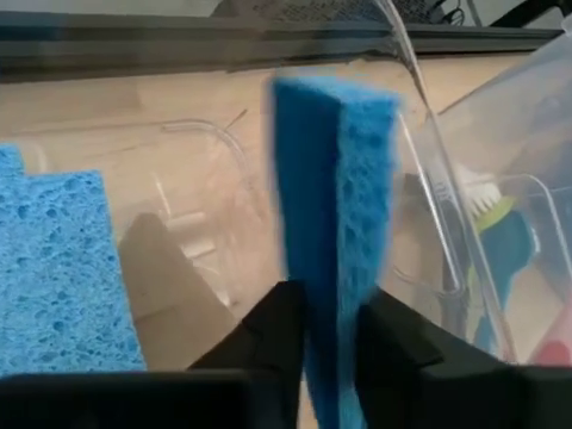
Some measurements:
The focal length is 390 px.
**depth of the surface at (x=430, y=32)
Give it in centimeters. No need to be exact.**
30

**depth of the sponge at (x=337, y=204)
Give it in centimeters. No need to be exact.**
8

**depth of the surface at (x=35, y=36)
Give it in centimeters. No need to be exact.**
15

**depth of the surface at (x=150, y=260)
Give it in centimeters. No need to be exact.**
17

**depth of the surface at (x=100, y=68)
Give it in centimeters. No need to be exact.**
18

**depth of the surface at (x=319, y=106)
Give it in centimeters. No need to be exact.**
8

